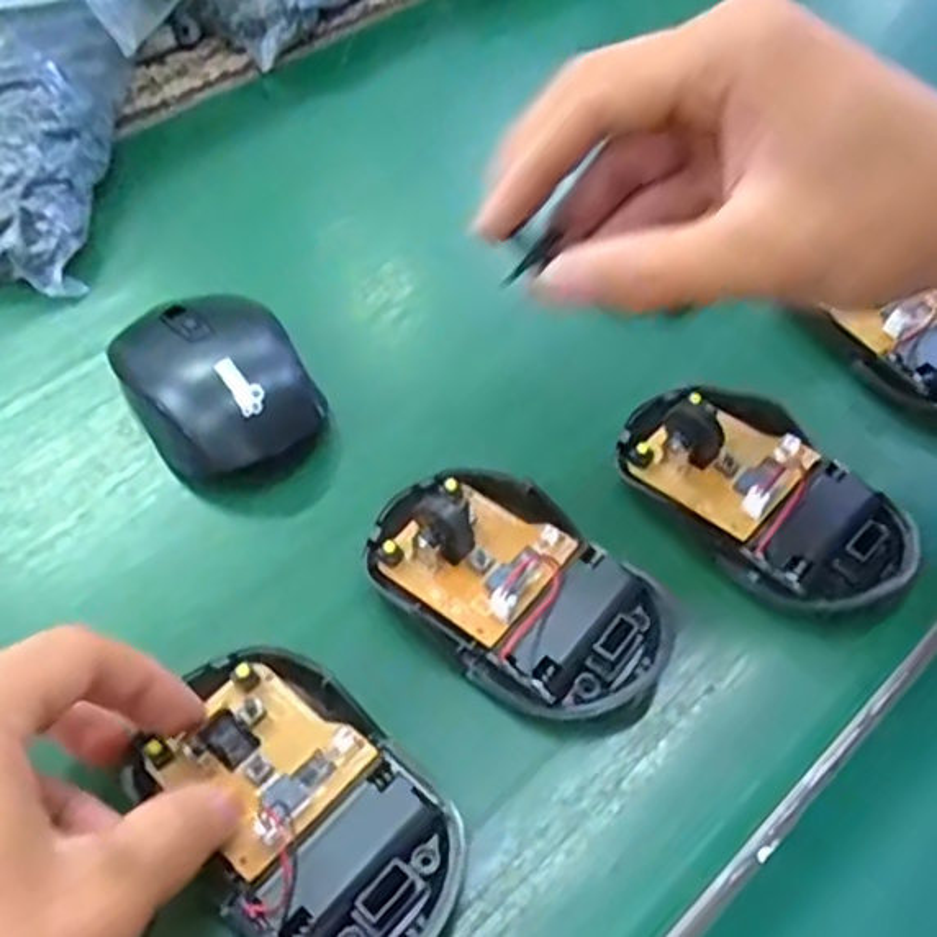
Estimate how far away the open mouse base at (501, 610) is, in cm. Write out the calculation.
Opposite edges: (394, 497), (643, 700)
Real size ≈ 9.6 cm
Size in pixels = √((643 − 394)² + (700 − 497)²) = 321 px
Focal length ≈ 950 px
Distance from the camera = focal length × real size / size in pixels = 950 × 9.6 / 321 = 28.4 cm
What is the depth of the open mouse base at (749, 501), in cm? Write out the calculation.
Opposite edges: (648, 400), (887, 601)
Real size ≈ 10.0 cm
Size in pixels = √((887 − 648)² + (601 − 400)²) = 312 px
Distance from the camera = focal length × real size / size in pixels = 950 × 10.0 / 312 = 30.4 cm
